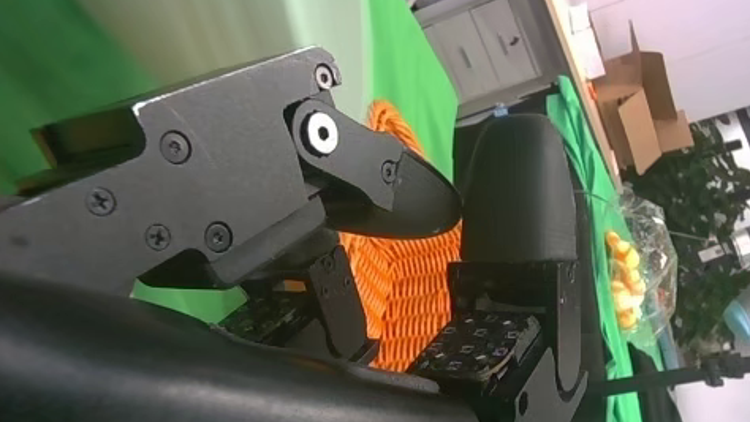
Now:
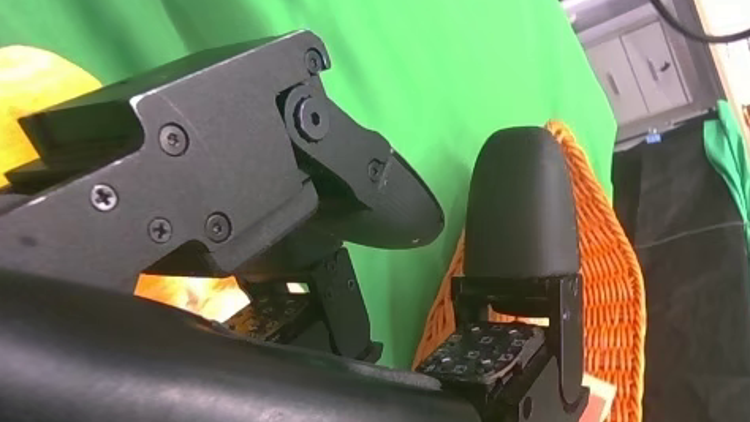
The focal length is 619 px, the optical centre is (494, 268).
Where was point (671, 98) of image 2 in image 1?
[521, 72]
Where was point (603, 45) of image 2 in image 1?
[453, 18]
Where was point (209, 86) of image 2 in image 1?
on the gripper
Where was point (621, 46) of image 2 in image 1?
[471, 20]
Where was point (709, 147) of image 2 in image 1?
[551, 120]
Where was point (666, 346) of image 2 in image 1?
hidden
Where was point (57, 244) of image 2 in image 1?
on the gripper
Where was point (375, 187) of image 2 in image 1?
on the gripper
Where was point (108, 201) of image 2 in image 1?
on the gripper
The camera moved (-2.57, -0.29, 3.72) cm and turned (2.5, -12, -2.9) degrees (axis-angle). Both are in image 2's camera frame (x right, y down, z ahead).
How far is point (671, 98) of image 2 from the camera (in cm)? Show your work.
Match in image 1: (521, 72)
Lens distortion: small
With the camera's turn undone = (521, 72) rotated by (-2.5, 12, 2.9) degrees = (662, 100)
Parallax in x = 662 - 671 = -9 px, too small to triangulate
Depth by eye ≈ 234.6 cm
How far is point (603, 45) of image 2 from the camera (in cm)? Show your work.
Match in image 1: (453, 18)
Lens distortion: small
With the camera's turn undone = (453, 18) rotated by (-2.5, 12, 2.9) degrees = (595, 48)
Parallax in x = 595 - 603 = -8 px, too small to triangulate
Depth by eye ≈ 231.9 cm
